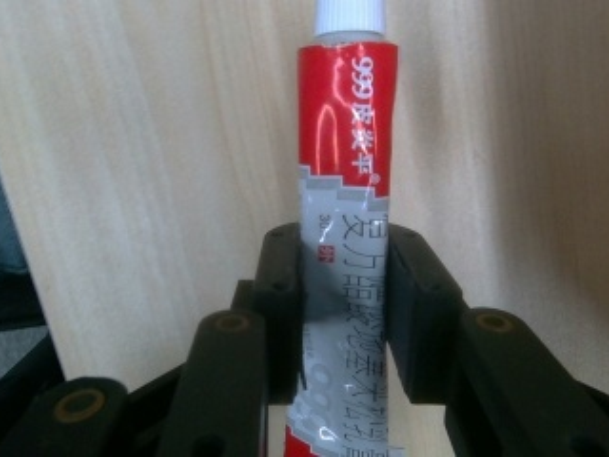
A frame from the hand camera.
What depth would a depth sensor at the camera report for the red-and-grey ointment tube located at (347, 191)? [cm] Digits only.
7.6

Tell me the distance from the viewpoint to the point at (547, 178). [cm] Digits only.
12.3

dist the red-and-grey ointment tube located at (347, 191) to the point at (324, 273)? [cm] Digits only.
1.7

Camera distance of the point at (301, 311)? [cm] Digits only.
7.9

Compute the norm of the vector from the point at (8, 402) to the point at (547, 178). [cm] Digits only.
32.9

